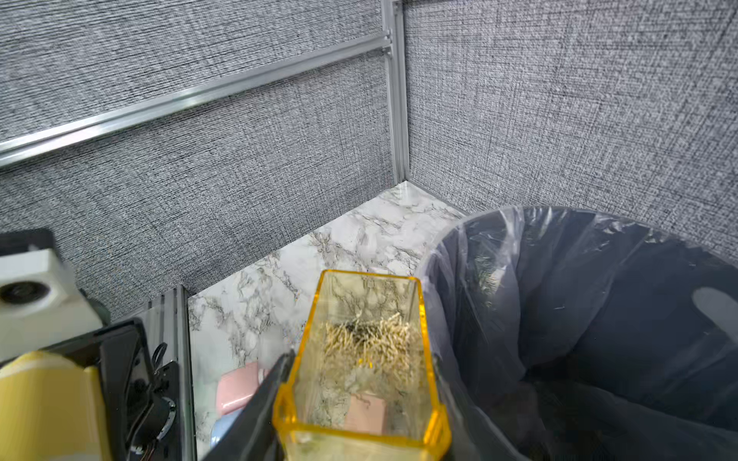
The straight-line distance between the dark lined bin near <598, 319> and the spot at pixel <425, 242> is 15.6 inches.
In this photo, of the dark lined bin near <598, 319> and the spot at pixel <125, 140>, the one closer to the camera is the dark lined bin near <598, 319>.
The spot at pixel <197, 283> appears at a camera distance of 28.3 inches.
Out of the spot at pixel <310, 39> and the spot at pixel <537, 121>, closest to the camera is the spot at pixel <537, 121>.
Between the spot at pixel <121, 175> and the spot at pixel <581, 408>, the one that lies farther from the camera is the spot at pixel <121, 175>.
